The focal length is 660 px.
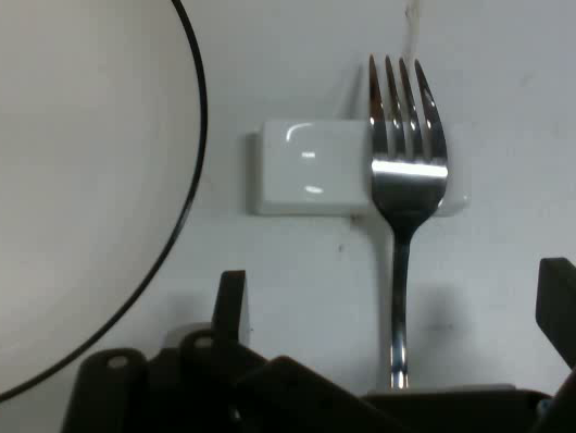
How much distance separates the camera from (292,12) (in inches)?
10.45

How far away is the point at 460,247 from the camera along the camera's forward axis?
0.837 ft

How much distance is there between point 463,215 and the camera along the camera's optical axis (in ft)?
0.84

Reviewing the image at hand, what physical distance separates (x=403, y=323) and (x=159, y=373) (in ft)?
0.40

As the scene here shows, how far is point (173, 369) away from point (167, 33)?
0.14 m

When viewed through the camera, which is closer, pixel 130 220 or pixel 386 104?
pixel 130 220

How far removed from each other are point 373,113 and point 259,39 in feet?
0.19

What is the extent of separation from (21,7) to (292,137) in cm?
11.1

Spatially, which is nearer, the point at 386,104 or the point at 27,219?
the point at 27,219

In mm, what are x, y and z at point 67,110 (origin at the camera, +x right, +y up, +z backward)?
(-79, 38, -237)

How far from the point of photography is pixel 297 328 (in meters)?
0.24

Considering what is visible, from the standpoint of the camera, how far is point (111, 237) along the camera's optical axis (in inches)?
8.98

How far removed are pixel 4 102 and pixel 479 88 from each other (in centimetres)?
18.2

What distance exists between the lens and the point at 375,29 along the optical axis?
26.8 centimetres

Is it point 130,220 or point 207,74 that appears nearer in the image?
point 130,220

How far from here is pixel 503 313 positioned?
25.2 cm

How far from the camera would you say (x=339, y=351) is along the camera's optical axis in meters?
0.24

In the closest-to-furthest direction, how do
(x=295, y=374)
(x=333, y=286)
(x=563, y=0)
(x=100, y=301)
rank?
(x=295, y=374) → (x=100, y=301) → (x=333, y=286) → (x=563, y=0)

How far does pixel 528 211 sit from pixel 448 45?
2.94 inches

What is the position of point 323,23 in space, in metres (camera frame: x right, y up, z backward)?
(0.014, 0.078, -0.266)

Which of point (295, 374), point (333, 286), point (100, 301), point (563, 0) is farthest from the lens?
point (563, 0)

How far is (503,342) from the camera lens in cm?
25.0

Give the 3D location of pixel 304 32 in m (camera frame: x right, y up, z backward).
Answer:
(0.007, 0.074, -0.264)
